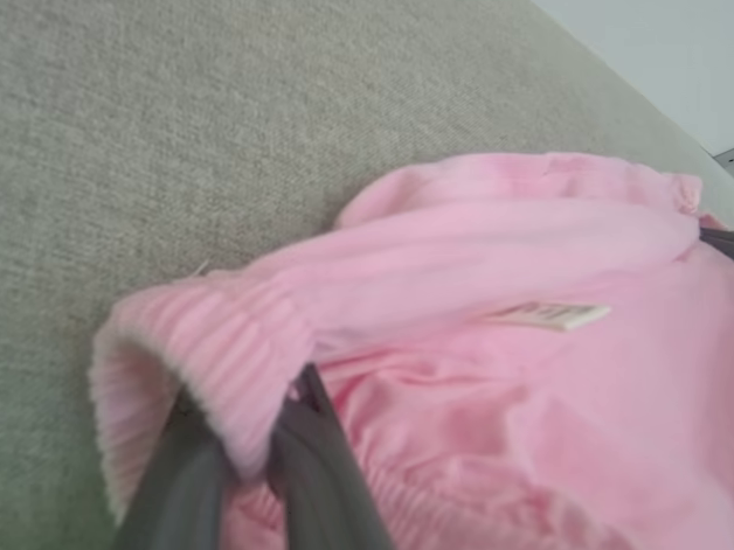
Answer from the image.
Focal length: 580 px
> Depth estimate for pixel (583,82), please. I need it in cm. Number only.
30.2
> How far does the camera sit from pixel (674,102)? I need it in cm. Number only.
140.6
> Where along the depth axis is pixel (643,390), counting from the camera? I need it in cm. Number only.
20.3
> Compute the norm of the vector from pixel (136,129) to pixel (137,395). I need it in cm. Number only.
5.1
> Say the depth of pixel (136,129). I need it in cm. Number only.
10.2
> depth from camera for pixel (220,91)
I need it in cm. Number only.
12.1
> If you measured straight from pixel (674,102) to pixel (643,390) with a ruler, what would you get? I need it in cm. Number only.
139.0
> I'd like the distance from the camera to pixel (137,395). I need it in cm. Number only.
8.3
